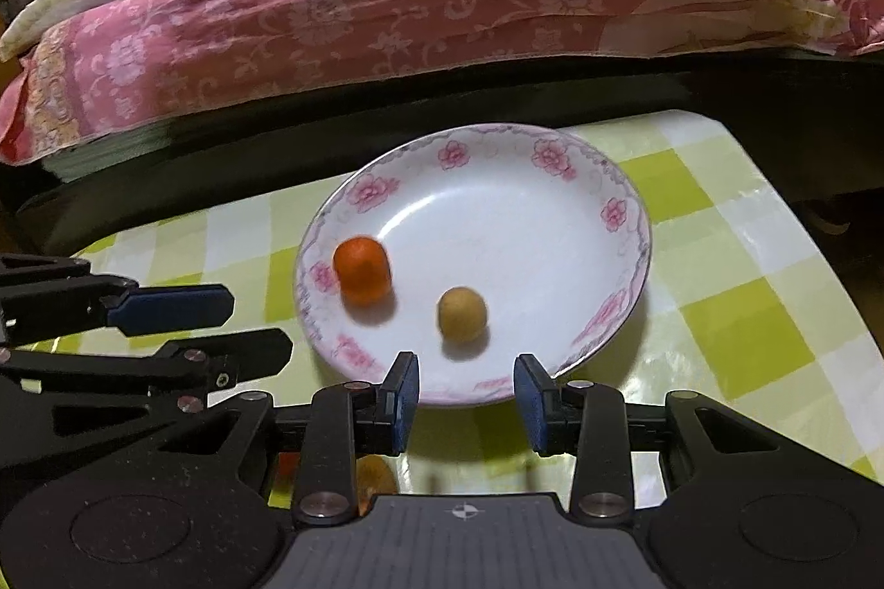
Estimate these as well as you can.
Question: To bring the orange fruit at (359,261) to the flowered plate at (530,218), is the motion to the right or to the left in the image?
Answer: Right

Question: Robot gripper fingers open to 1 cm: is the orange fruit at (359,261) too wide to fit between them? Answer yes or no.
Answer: Yes

